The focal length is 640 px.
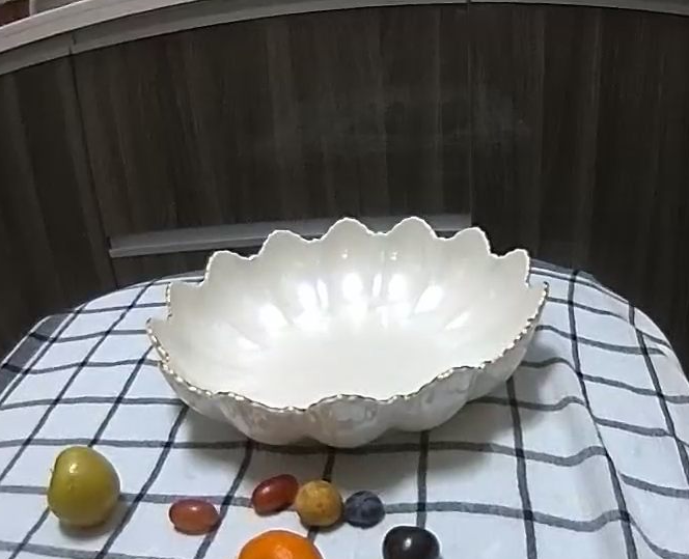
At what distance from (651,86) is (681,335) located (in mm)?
412

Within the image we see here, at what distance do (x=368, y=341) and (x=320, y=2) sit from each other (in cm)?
52.9

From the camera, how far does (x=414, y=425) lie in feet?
1.202

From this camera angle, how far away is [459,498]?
0.343 meters

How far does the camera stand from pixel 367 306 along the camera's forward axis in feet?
1.829

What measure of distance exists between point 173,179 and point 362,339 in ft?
1.832

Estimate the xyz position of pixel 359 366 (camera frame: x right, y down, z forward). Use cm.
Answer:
(1.1, 6.5, 48.0)

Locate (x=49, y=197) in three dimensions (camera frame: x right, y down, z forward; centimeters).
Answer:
(-49.7, -15.0, 99.2)

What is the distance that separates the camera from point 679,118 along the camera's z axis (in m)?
0.799

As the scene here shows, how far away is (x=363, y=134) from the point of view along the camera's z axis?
888mm

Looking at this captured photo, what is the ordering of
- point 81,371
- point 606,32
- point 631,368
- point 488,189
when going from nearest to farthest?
point 631,368 → point 81,371 → point 606,32 → point 488,189

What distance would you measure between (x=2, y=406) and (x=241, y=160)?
53.9cm

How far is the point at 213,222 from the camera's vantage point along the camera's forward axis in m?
0.976

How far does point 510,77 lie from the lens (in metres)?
0.823

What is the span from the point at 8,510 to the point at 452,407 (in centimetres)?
30.4

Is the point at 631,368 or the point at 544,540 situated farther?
the point at 631,368

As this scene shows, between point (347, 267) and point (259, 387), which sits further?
point (347, 267)

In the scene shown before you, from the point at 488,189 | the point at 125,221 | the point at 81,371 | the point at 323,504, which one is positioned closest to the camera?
the point at 323,504

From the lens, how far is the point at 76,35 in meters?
0.873

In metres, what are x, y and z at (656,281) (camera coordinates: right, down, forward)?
(0.479, -0.007, 0.909)

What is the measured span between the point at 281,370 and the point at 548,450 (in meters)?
0.213

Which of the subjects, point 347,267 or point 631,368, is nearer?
point 631,368

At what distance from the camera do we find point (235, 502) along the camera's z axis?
1.196 feet
